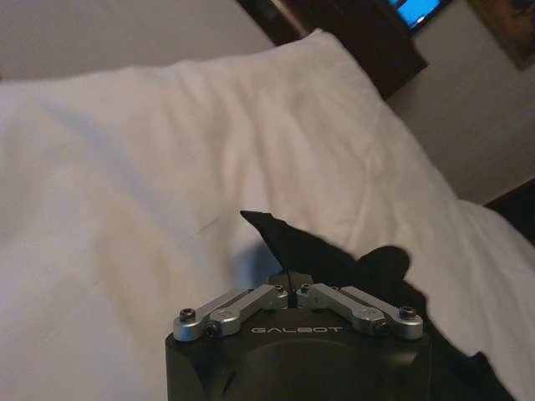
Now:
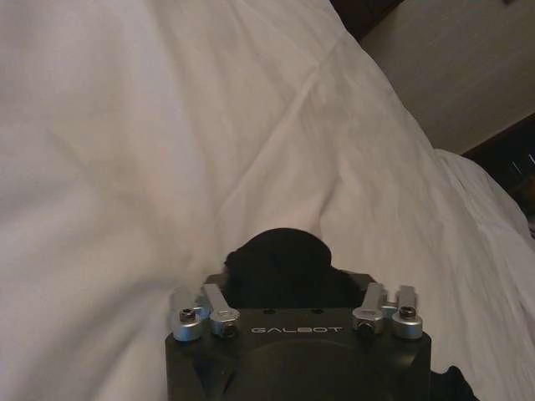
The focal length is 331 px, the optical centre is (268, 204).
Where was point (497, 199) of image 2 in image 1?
[519, 247]
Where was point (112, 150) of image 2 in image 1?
[303, 205]
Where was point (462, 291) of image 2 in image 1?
[487, 314]
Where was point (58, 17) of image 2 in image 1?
[267, 135]
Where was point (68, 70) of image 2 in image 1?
[278, 164]
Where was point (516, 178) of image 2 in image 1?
out of view
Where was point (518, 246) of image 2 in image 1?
out of view
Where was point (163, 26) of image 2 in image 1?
[301, 131]
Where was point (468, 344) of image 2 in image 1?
[493, 351]
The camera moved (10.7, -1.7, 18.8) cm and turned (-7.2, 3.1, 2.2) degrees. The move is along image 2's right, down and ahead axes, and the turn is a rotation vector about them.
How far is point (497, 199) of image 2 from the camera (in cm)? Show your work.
Same point in image 1: (519, 247)
Lens distortion: small
Corrected for the turn = (519, 247) rotated by (7.2, -3.1, -2.2) degrees = (491, 195)
Disparity in x = 491 - 497 = -6 px, too small to triangulate
Depth by eye ≈ 122.9 cm
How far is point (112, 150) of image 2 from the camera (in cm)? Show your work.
Same point in image 1: (303, 205)
Lens distortion: small
Corrected for the turn = (303, 205) rotated by (7.2, -3.1, -2.2) degrees = (284, 162)
Disparity in x = 284 - 112 = 172 px
Pixels from centre = 284 - 268 = 16 px
Depth = (focal length · move right - pixels from centre · move ahead) / disparity = (331 · 10.7 - 16 · 18.8) / 172 = (3541.7 - 300.8) / 172 = 3240.9 / 172 = 18.8 cm
